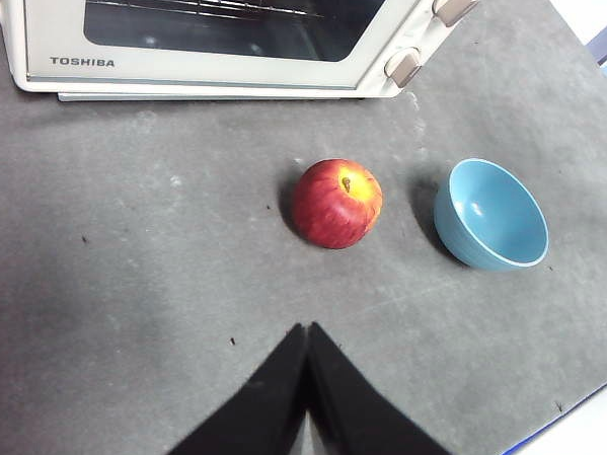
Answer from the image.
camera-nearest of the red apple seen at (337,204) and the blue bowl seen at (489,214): red apple
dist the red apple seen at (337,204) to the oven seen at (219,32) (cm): 16.0
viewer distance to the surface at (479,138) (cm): 61.2
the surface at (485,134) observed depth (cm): 62.2
